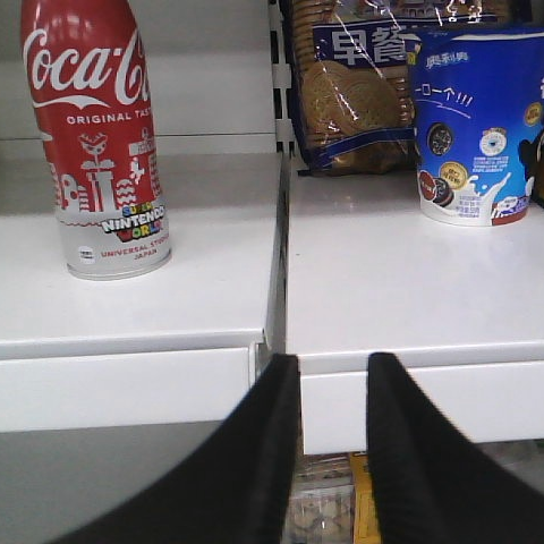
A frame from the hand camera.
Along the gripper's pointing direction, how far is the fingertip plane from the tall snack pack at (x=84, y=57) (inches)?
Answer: Around 5.9 in forward.
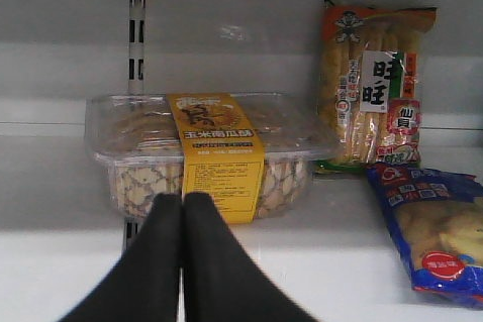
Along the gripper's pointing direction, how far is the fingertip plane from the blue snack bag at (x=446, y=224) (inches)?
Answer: Around 10.6 in forward.
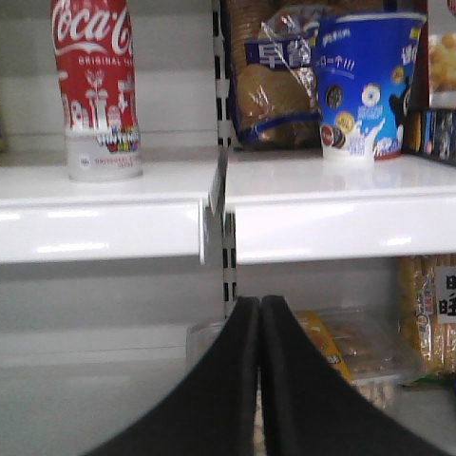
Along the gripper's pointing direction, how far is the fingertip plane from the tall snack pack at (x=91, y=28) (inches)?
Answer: Around 8.8 in forward.
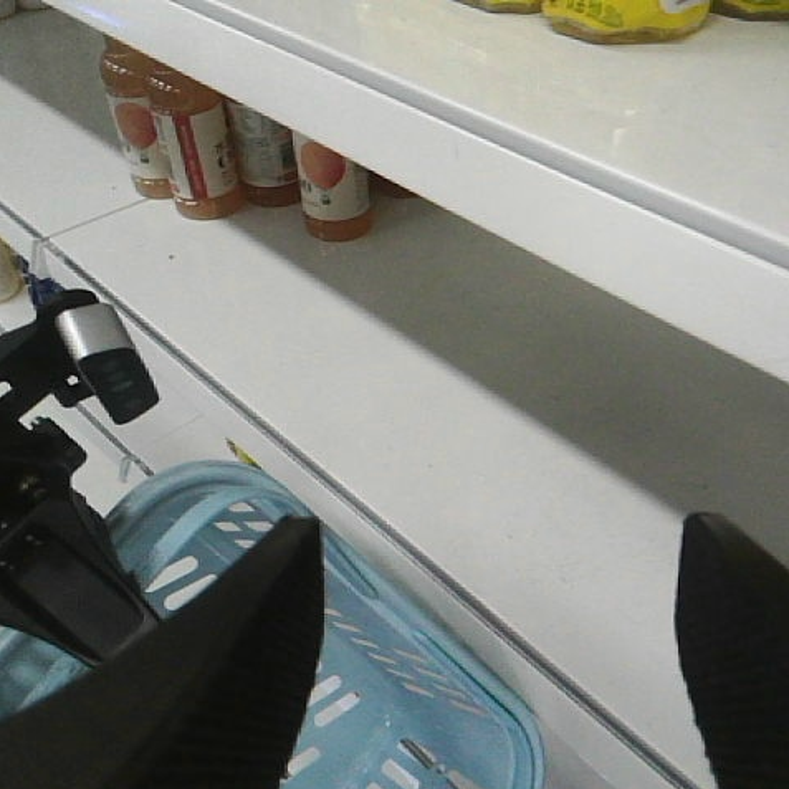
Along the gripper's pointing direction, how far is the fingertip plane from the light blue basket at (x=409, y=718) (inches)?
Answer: Around 11.8 in forward.
